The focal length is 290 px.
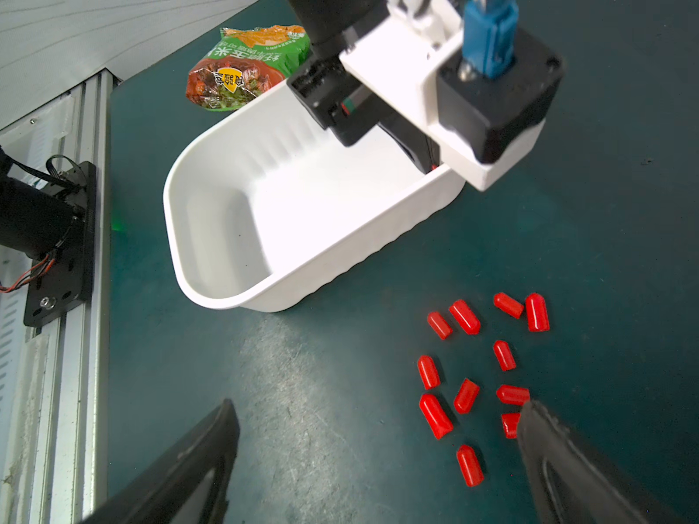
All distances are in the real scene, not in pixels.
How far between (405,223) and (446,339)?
8.8 centimetres

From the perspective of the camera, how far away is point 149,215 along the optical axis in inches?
14.47

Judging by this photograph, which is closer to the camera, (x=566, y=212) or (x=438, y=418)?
(x=438, y=418)

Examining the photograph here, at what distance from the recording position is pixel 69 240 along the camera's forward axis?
359mm

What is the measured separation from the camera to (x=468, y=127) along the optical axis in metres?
0.104

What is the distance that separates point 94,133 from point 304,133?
1.228ft

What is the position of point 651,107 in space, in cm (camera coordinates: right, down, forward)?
(26.5, -12.6, 23.3)

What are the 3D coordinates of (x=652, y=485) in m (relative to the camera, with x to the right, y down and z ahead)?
(0.170, 0.117, 0.154)

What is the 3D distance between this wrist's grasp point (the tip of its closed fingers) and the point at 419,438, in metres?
0.126

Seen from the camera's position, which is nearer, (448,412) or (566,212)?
(448,412)

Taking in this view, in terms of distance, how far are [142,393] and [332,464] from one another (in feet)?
0.606

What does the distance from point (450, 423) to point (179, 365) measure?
0.233 metres

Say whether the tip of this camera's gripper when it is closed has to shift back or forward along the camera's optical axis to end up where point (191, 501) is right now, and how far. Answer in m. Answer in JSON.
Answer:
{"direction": "back", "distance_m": 0.020}

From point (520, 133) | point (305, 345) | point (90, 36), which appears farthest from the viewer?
point (90, 36)

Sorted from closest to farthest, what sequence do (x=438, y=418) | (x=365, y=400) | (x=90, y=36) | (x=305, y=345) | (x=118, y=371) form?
(x=438, y=418), (x=365, y=400), (x=305, y=345), (x=118, y=371), (x=90, y=36)

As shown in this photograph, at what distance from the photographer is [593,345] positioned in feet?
0.609

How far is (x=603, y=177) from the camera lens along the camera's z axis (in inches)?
8.80

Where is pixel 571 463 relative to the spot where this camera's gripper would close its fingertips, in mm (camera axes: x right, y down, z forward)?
(42, -6, -31)

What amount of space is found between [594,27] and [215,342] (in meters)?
0.478

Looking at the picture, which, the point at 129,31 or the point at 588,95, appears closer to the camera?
the point at 588,95

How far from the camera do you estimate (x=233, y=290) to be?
26.6 centimetres

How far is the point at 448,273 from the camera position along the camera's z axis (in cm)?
23.4

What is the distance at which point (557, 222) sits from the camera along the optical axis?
22.2cm

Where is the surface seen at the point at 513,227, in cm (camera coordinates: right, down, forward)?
(13.5, -2.6, 23.1)

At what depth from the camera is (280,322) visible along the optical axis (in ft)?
0.859

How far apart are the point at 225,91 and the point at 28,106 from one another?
1.493ft

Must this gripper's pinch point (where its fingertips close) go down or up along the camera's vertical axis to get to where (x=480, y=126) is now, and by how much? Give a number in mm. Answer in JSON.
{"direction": "up", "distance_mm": 93}
